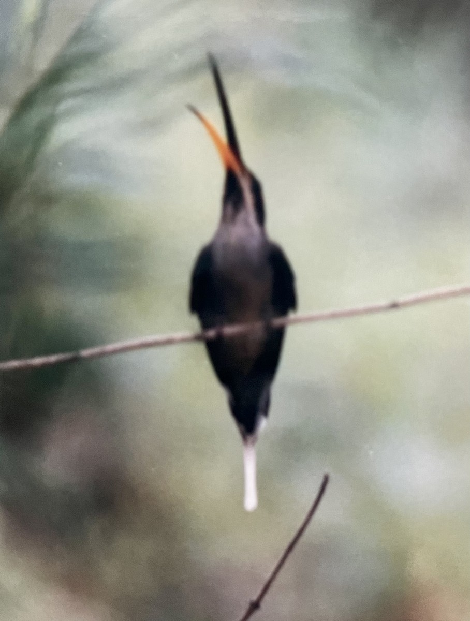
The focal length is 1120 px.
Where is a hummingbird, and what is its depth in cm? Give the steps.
Location: (240, 291)
Endpoints: (210, 55), (256, 505)
Size in the image = √((256 − 210)² + (505 − 55)²) = 452 px
Actual size ≈ 14.9 cm
Depth = focal length × actual size ÷ size in the image = 1120 × 14.9 ÷ 452 = 36.9 cm
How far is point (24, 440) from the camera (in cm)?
37.4
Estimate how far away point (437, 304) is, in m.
0.368
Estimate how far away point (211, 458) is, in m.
0.368
